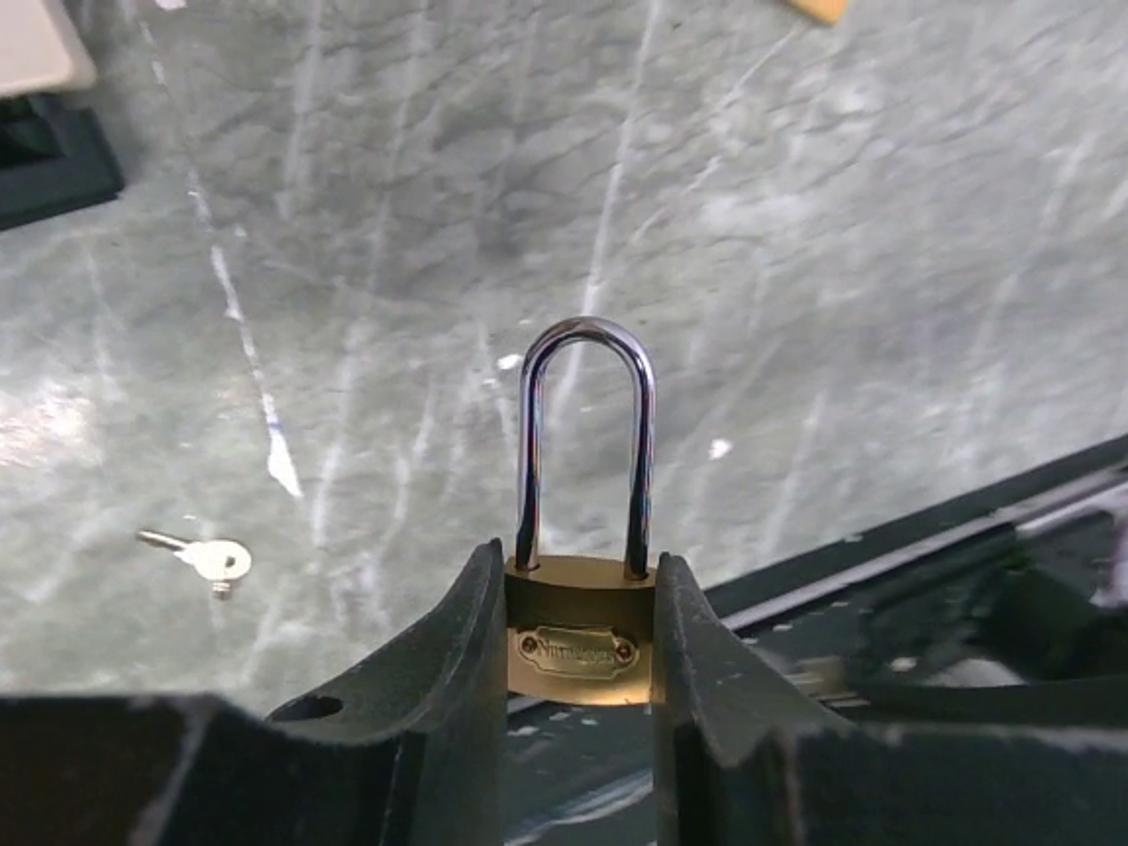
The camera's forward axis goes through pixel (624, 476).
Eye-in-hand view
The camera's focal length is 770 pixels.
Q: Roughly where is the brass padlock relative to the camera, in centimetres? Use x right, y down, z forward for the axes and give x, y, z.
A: (-0.9, 2.5, 14.7)
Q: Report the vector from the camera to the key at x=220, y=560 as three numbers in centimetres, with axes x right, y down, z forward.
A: (-14.4, 3.0, 27.1)
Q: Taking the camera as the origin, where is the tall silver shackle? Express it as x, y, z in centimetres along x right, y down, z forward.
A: (-0.5, -2.6, 13.9)
